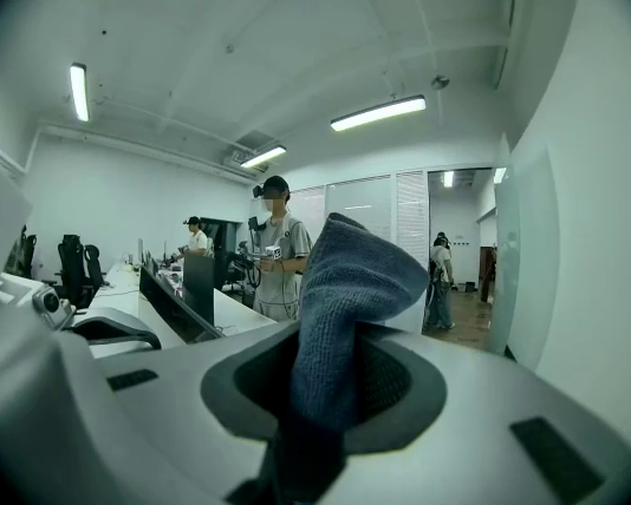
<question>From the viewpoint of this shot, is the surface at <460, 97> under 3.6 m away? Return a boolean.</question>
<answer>true</answer>
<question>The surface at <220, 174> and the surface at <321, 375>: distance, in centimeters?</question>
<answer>approx. 458.5 cm</answer>
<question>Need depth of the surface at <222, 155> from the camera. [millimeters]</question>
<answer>approx. 3749 mm</answer>
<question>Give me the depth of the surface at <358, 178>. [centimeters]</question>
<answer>approx. 265.1 cm</answer>
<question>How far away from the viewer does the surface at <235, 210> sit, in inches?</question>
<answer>approx. 173.5 in</answer>
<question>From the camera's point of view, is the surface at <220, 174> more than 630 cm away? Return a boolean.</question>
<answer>false</answer>
